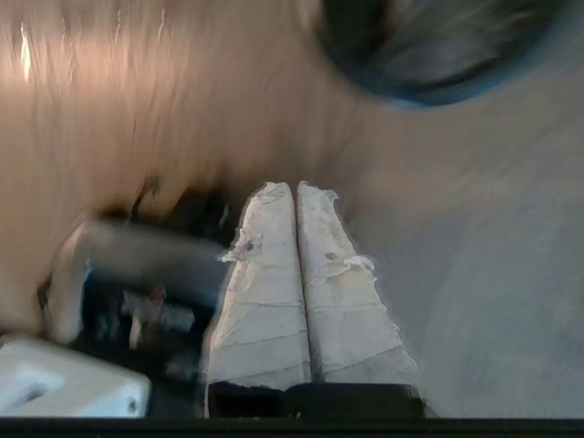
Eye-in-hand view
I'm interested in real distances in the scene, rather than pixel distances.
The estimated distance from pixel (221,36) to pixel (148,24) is 146 mm.
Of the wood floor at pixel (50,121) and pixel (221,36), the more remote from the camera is the wood floor at pixel (50,121).
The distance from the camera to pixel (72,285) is 628 mm.
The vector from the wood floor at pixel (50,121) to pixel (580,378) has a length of 1142 mm.
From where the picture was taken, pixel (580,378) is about 709 mm away.
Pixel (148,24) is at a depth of 699 mm.
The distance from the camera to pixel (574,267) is 674 mm.
